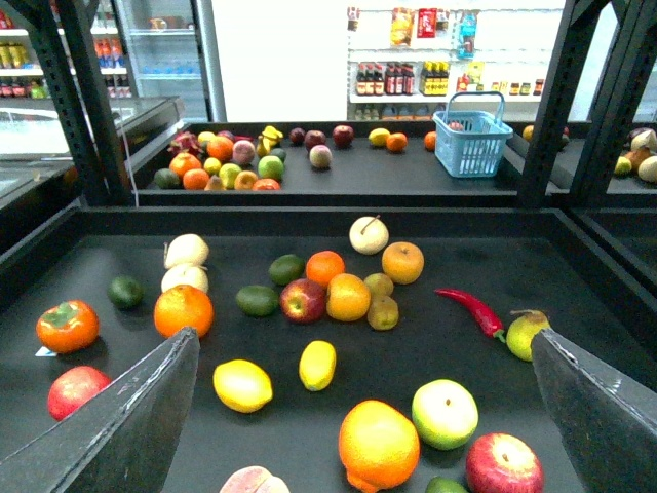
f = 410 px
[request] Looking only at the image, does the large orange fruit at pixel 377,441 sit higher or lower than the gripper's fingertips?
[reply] lower
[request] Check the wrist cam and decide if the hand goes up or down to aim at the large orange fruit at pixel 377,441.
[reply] down
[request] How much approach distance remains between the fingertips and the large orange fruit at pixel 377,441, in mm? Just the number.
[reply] 214
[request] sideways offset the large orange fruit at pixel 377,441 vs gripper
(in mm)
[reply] right: 46
